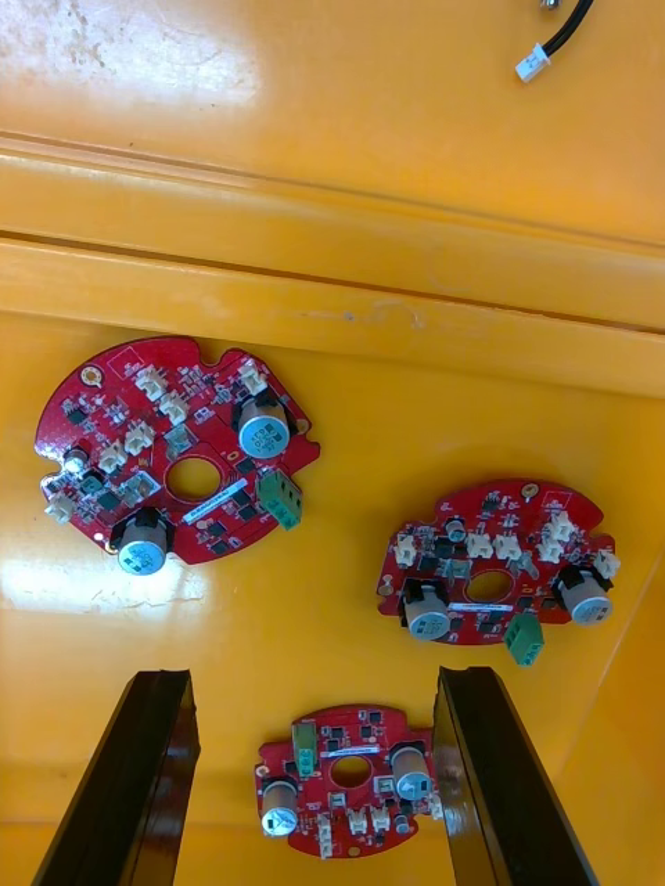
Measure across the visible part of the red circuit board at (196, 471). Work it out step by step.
True size ≈ 9.0 cm
Edges: (86, 361), (261, 536)
Size in pixels = √((261 - 86)² + (536 - 361)²) = 247 px
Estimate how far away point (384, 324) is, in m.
0.12
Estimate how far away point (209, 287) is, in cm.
11.5
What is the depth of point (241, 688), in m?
0.25
